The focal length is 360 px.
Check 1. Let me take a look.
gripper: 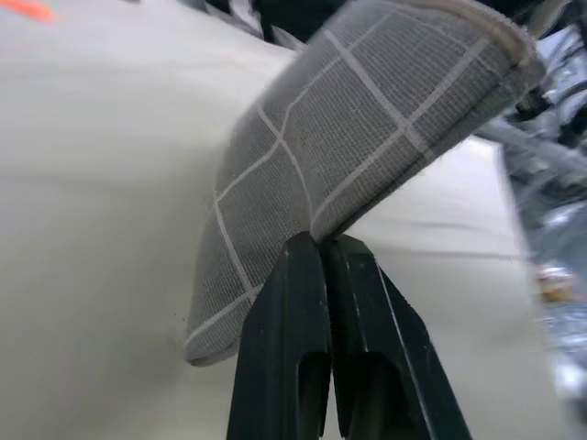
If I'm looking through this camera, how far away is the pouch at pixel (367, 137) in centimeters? Roughly 8.6cm
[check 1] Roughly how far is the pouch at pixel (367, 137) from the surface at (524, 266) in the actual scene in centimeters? Roughly 29.5cm
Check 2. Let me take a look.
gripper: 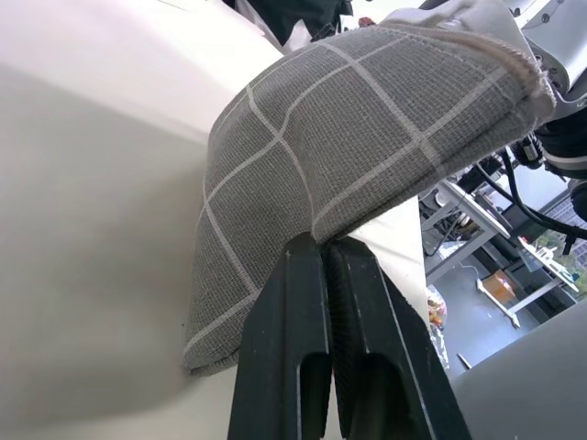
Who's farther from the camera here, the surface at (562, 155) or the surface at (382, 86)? The surface at (562, 155)
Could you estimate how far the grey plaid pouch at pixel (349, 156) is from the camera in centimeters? Roughly 9.2cm
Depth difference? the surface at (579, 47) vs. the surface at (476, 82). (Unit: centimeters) Roughly 11.6cm
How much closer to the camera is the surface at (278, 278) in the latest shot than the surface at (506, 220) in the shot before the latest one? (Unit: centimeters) 31.1cm
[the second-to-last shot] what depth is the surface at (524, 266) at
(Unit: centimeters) Roughly 31.0cm
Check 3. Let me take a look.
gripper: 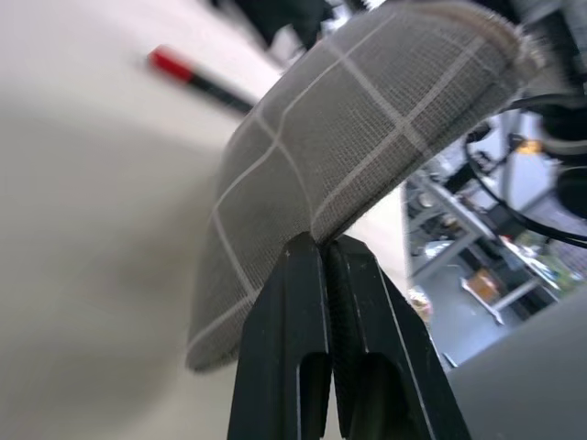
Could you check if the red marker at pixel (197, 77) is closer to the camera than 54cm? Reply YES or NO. YES
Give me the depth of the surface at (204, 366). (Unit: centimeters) Roughly 11.5cm
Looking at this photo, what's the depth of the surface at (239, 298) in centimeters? Roughly 11.2cm
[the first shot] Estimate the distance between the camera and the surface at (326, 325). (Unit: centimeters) Roughly 6.1cm
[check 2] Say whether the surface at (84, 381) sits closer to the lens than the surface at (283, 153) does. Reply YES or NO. YES
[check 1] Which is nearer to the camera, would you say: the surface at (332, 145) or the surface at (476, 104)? The surface at (476, 104)
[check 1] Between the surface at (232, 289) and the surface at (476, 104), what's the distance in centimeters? Roughly 8.1cm
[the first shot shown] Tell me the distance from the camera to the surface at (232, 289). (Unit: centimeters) Roughly 11.2cm
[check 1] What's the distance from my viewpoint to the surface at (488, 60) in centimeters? Roughly 7.0cm
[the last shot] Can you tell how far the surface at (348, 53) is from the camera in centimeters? Roughly 12.1cm
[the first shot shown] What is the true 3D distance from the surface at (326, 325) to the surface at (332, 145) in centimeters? Roughly 5.2cm
